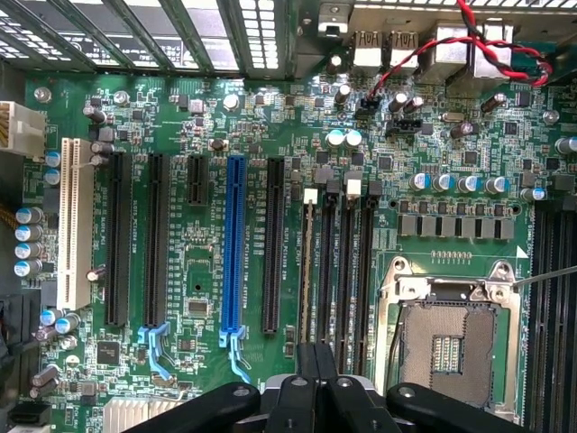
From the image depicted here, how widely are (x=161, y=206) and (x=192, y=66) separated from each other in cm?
7.3

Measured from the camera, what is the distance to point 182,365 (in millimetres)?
192

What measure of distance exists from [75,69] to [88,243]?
9.2 cm

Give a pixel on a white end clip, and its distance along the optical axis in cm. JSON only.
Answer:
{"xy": [310, 195], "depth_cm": 17.0}

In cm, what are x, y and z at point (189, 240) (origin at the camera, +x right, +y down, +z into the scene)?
(-5.3, 1.1, 19.1)

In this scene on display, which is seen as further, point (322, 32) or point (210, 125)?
point (210, 125)

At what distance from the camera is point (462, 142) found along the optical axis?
19.0 centimetres

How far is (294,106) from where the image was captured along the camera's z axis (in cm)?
19.0

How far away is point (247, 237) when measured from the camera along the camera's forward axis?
191mm

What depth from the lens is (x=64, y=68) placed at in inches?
7.29

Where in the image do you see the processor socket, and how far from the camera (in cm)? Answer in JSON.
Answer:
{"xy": [449, 342], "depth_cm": 19.1}

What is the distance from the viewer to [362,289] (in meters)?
0.188

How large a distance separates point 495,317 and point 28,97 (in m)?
0.277

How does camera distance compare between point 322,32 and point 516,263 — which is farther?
point 516,263

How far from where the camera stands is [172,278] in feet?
0.629

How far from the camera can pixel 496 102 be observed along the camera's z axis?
0.179m

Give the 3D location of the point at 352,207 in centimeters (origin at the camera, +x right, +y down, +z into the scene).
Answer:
(3.4, -0.7, 18.4)

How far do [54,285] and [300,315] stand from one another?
0.133 m
